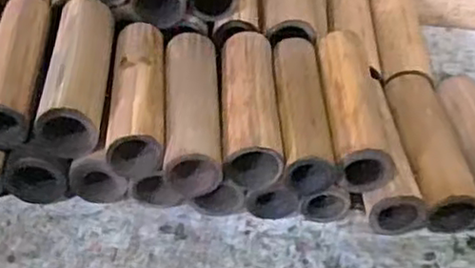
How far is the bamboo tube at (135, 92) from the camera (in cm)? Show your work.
Edges: (137, 22), (134, 181)
True size ≈ 15.0 cm
Size in the image = √((137 − 134)² + (181 − 22)²) = 159 px
Focal length ≈ 660 px
Distance = focal length × true size / size in the image = 660 × 15.0 / 159 = 62.3 cm
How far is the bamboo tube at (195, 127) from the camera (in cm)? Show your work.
Edges: (188, 32), (193, 199)
True size ≈ 15.7 cm
Size in the image = √((193 − 188)² + (199 − 32)²) = 167 px
Distance = focal length × true size / size in the image = 660 × 15.7 / 167 = 62.0 cm
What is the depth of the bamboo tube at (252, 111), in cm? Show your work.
Edges: (241, 32), (256, 191)
True size ≈ 15.4 cm
Size in the image = √((256 − 241)² + (191 − 32)²) = 160 px
Distance = focal length × true size / size in the image = 660 × 15.4 / 160 = 63.5 cm
